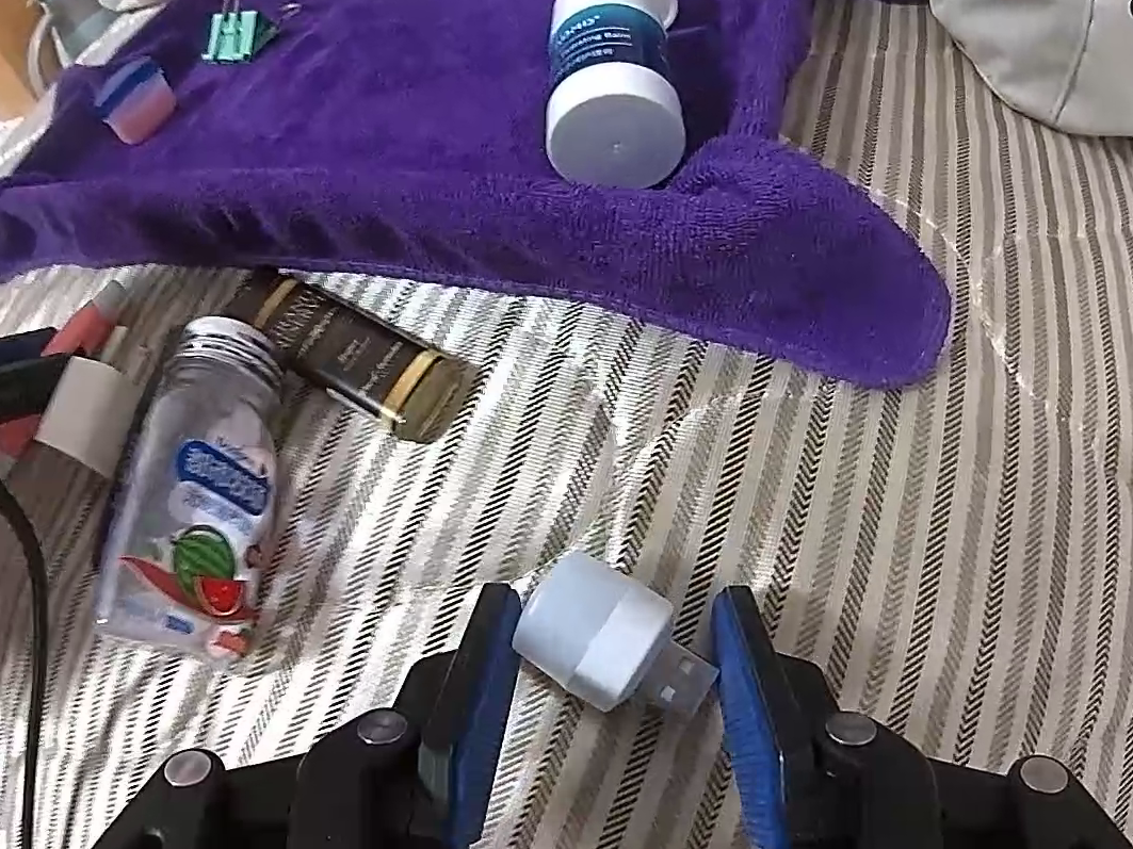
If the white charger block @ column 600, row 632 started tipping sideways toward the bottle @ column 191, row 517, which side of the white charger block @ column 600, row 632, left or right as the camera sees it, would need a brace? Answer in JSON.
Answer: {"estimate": "left"}
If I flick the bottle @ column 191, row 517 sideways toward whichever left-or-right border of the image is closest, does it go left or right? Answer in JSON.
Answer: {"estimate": "left"}
